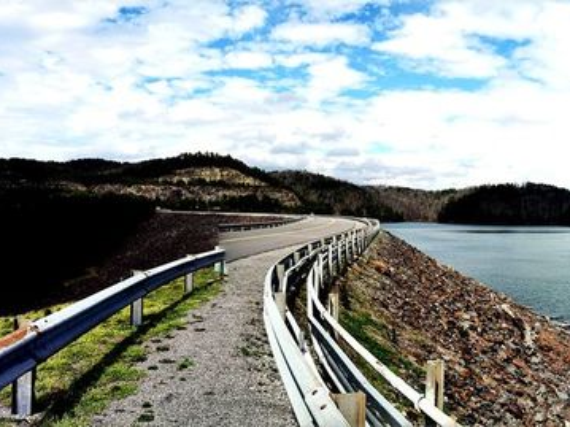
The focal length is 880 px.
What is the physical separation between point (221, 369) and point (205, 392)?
1126 mm

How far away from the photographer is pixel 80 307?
28.1ft

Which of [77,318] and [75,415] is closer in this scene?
[75,415]

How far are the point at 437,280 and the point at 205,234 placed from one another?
13486 mm

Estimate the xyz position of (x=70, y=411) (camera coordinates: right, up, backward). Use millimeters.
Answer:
(-1708, -1596, -7234)

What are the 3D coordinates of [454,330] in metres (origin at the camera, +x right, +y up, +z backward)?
(4.80, -3.31, -24.41)

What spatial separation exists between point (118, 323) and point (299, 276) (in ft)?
21.3

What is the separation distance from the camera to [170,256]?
43.5 metres

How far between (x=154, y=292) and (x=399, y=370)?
195 inches

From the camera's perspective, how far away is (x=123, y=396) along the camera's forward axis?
7.83 meters

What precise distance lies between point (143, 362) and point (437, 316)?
18005mm

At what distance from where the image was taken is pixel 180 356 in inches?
391

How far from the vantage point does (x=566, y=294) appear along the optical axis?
5162cm

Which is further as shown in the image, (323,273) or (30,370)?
(323,273)

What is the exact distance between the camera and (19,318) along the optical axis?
24.6ft

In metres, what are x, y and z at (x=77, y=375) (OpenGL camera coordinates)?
(-2.00, -1.57, -8.73)

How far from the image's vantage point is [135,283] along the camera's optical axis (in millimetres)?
11635

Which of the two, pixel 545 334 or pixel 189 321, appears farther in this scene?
pixel 545 334

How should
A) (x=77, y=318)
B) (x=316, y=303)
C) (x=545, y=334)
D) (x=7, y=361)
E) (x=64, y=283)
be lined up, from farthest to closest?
(x=64, y=283) → (x=545, y=334) → (x=316, y=303) → (x=77, y=318) → (x=7, y=361)

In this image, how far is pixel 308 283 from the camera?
12.1 m

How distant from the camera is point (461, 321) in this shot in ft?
88.8

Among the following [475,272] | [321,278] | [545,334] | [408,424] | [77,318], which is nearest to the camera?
[408,424]

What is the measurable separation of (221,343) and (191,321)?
81.1 inches
